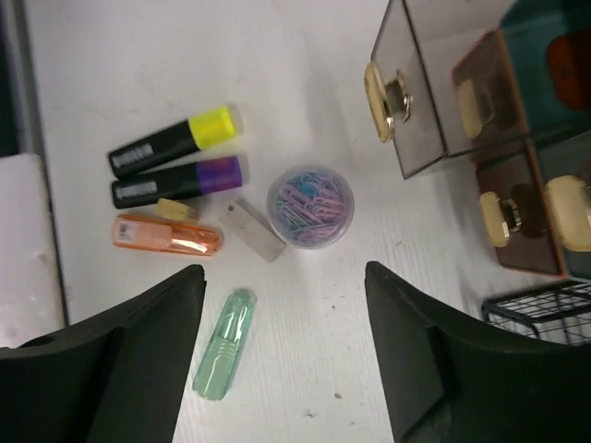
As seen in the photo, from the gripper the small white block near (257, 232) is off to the left.
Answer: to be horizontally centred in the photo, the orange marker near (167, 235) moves right.
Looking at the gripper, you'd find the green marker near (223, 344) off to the left in this shot.
